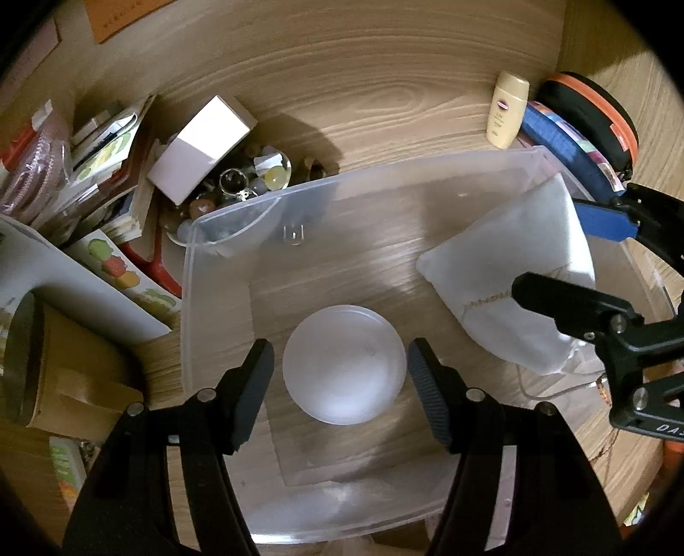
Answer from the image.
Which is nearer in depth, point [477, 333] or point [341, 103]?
The closer one is point [477, 333].
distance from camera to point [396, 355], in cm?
About 12.9 cm from the camera.
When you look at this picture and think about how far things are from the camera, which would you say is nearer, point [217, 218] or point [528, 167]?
That's point [217, 218].
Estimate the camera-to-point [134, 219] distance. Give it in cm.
Approximately 11.5 cm.
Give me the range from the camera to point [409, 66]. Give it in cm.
It's about 18.9 cm away.
